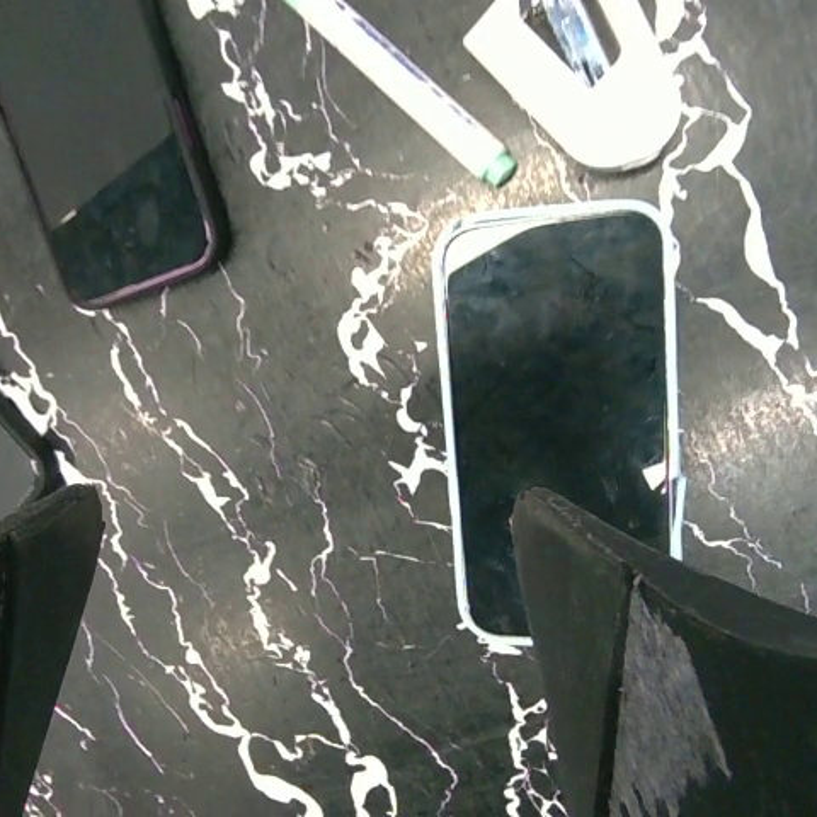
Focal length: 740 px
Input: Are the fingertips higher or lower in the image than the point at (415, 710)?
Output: higher
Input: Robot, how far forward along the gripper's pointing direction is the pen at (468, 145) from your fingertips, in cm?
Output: 13.9 cm
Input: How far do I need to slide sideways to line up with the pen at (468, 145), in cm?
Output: 5.1 cm right
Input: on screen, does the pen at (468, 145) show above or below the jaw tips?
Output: above
